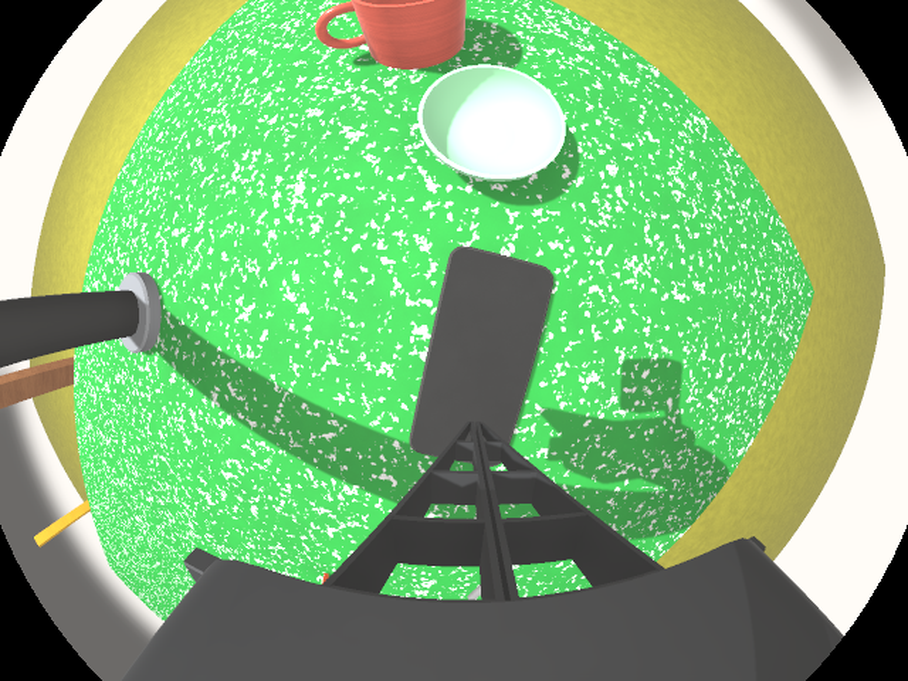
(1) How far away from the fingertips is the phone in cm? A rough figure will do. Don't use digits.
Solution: eight centimetres
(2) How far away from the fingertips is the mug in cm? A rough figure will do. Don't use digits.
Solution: twenty-seven centimetres
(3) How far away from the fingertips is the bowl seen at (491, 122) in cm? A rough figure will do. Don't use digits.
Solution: twenty-two centimetres
